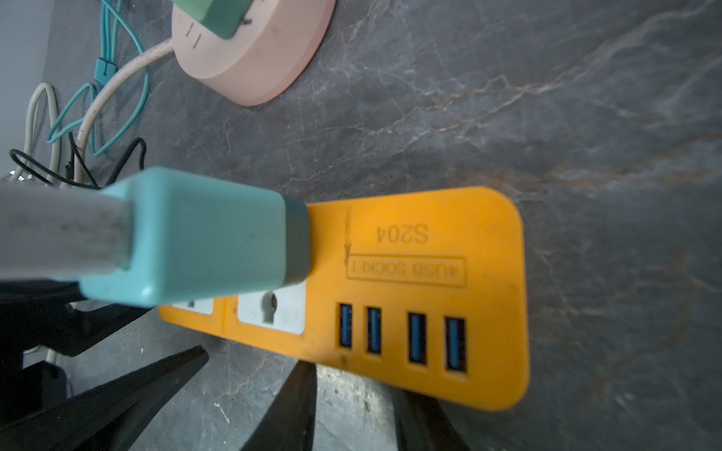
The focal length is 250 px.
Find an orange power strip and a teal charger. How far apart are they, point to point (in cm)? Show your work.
Orange power strip: pixel (412, 317), depth ≈ 6.7 cm
Teal charger: pixel (222, 237), depth ≈ 5.6 cm
Gap in the image plane ≈ 4.9 cm
Depth gap = 6.7 − 5.6 = 1.1 cm
Total distance = √(gap in the image plane² + depth gap²) = √(4.9² + 1.1²) = 5.0 cm
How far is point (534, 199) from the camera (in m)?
0.081
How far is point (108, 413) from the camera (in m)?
0.106
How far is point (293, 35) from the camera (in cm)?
11.7
